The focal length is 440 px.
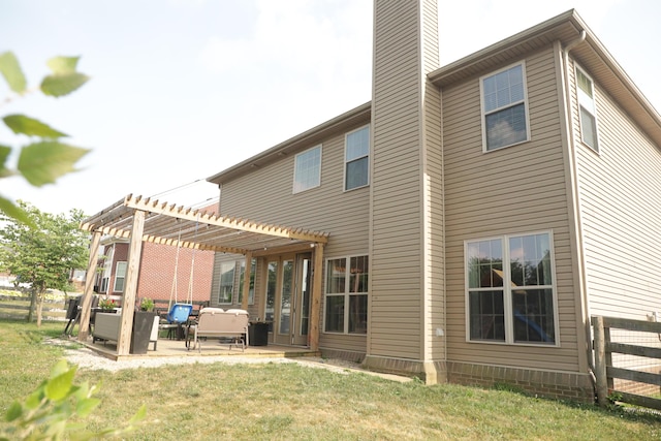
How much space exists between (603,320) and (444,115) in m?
4.76

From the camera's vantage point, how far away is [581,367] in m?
6.33

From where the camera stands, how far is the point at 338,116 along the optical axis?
10.9 meters

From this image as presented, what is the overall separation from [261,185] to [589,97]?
9.08 m

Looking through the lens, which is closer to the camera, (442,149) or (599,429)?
(599,429)

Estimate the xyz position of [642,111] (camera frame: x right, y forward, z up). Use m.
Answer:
(6.88, 9.75, 2.41)

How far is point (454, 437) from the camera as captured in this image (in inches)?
167

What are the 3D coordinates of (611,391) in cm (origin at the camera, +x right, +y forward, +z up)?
(386, 606, -235)

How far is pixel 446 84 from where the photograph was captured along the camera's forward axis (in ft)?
29.5

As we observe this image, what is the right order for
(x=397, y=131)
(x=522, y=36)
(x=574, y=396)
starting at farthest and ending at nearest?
1. (x=397, y=131)
2. (x=522, y=36)
3. (x=574, y=396)

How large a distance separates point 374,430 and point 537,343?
12.3 feet

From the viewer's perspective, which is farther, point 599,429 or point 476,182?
point 476,182

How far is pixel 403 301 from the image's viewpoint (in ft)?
26.8

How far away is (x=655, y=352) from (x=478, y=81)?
213 inches

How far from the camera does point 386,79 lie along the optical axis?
9508mm

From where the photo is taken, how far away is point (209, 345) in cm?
1048

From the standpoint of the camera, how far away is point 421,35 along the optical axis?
29.4 feet

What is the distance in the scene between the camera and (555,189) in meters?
7.09

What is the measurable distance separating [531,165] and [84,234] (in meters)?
16.2

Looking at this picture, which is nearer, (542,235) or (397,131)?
(542,235)

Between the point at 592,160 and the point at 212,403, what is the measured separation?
731 cm

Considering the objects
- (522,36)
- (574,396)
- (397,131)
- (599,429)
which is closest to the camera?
(599,429)

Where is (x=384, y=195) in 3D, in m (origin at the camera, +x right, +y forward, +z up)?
(1.10, 9.02, 0.50)
